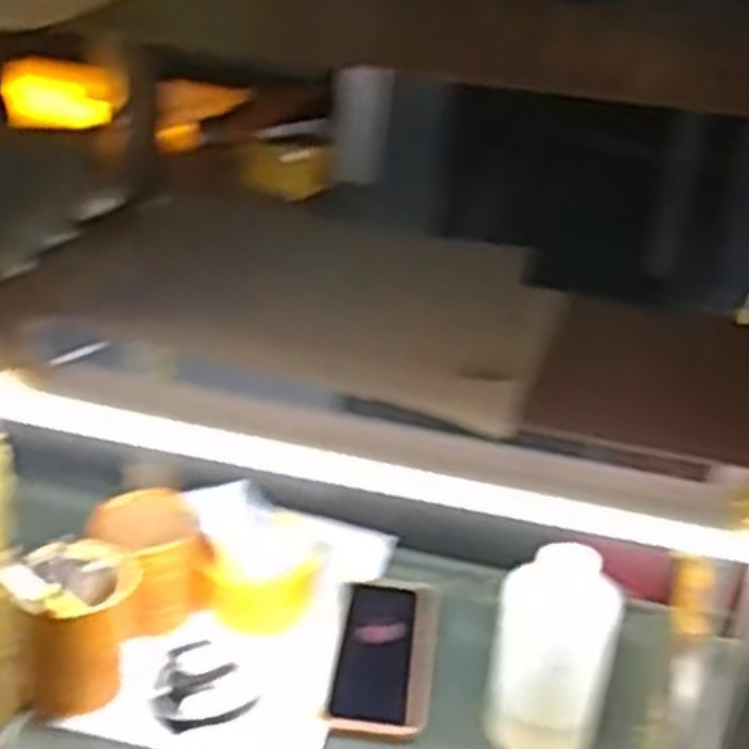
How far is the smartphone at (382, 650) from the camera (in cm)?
89.4
